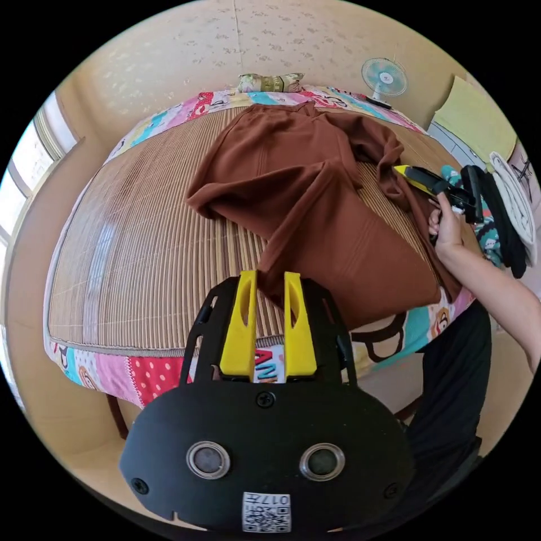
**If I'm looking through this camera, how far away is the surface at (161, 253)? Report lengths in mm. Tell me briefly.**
Looks like 199 millimeters.

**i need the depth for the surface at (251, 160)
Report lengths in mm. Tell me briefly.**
Approximately 263 millimeters.

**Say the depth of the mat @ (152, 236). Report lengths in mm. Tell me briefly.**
It's roughly 211 millimeters from the lens.

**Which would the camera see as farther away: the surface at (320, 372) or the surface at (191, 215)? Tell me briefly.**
I'd go with the surface at (191, 215).

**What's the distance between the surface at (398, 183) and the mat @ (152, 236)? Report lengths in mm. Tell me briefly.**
My estimate is 430 millimeters.

